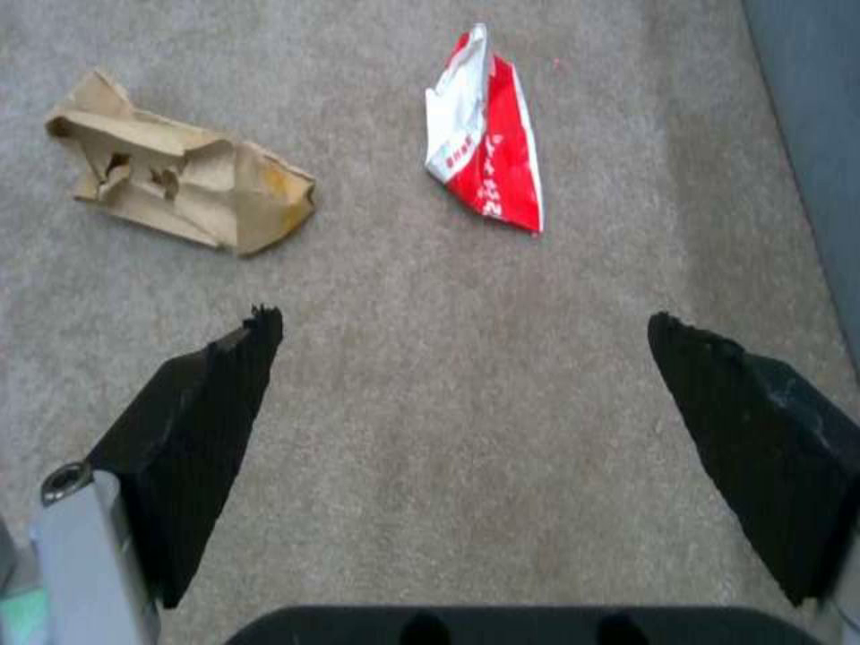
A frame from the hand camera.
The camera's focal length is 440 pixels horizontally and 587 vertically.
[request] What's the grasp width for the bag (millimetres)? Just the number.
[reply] 78
